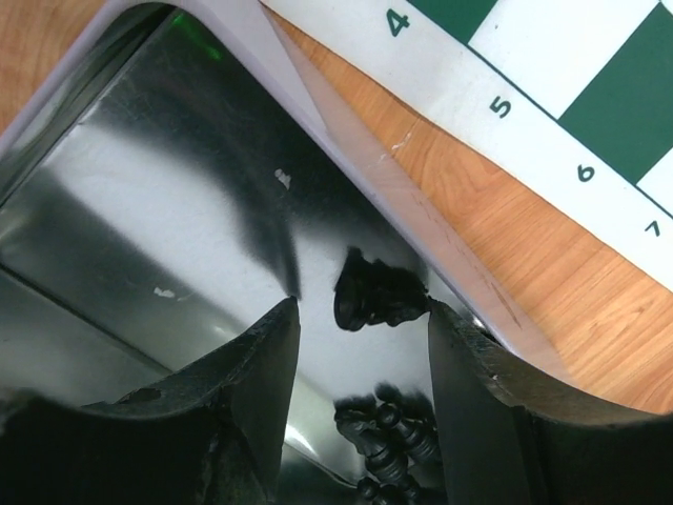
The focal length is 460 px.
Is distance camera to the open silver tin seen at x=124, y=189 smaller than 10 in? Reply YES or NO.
YES
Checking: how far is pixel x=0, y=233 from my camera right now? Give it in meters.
0.143 m
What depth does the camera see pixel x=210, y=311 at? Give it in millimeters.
161 mm
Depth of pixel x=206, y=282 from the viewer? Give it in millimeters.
155 mm
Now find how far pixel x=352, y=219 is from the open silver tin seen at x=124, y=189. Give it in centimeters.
6.8 cm
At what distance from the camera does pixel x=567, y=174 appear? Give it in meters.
0.136 m
